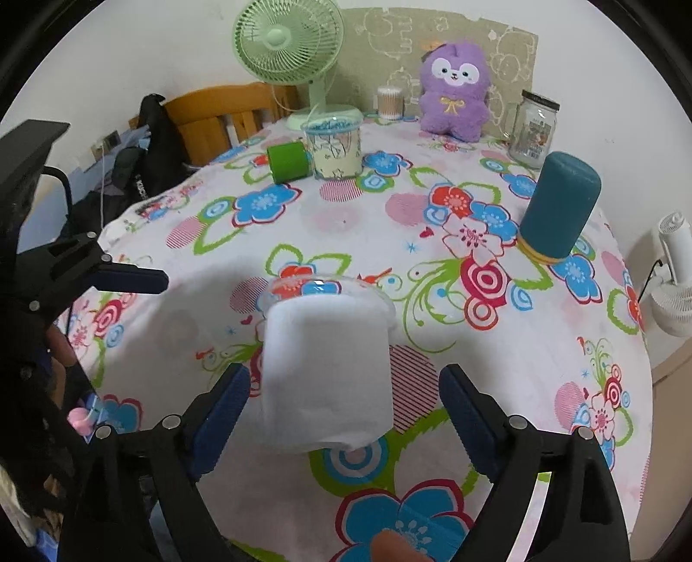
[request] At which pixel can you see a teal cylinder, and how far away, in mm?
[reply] (560, 212), 170 millimetres
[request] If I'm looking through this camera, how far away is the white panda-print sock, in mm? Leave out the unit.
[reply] Not in the image
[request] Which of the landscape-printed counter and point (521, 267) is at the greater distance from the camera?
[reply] No landscape-printed counter visible
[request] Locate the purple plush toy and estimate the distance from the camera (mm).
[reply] (454, 91), 346 millimetres
